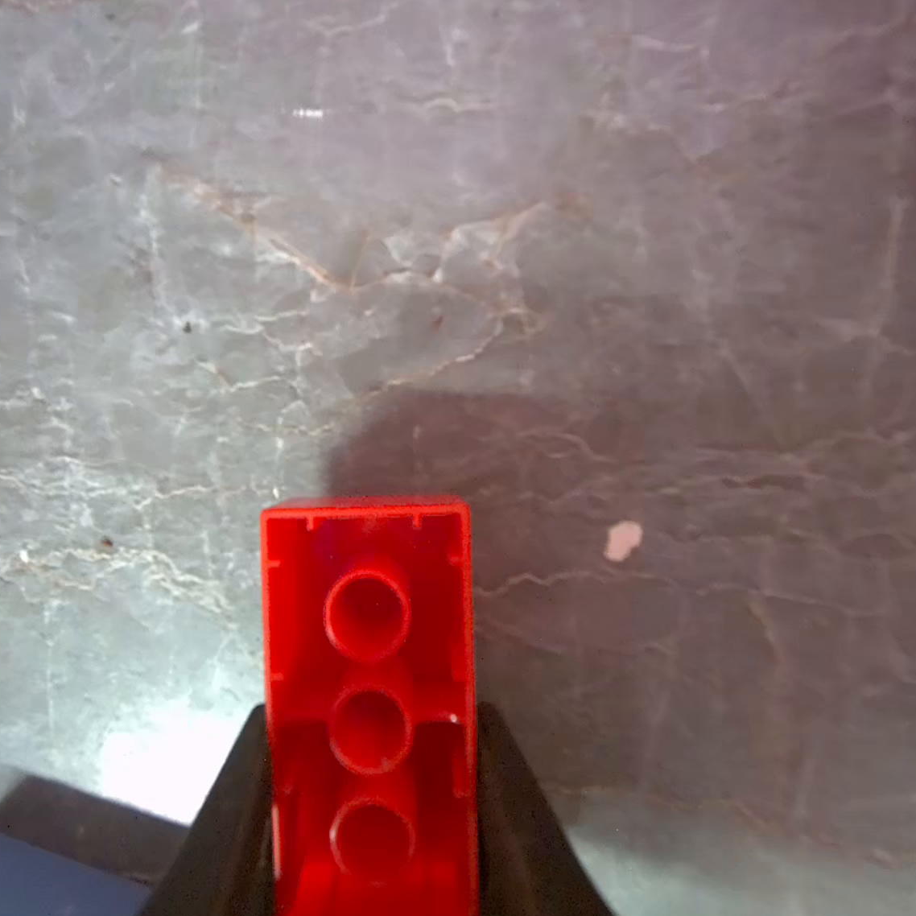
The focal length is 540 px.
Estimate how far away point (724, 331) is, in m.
0.095
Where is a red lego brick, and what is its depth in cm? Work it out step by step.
Pixel: (368, 629)
Edge pixels: (267, 716), (474, 710)
Size in the image = √((474 − 267)² + (716 − 710)²) = 207 px
True size ≈ 3.1 cm
Distance from the camera = focal length × true size / size in the image = 540 × 3.1 / 207 = 8.1 cm
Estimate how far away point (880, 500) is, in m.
0.091
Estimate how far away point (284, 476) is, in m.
0.109
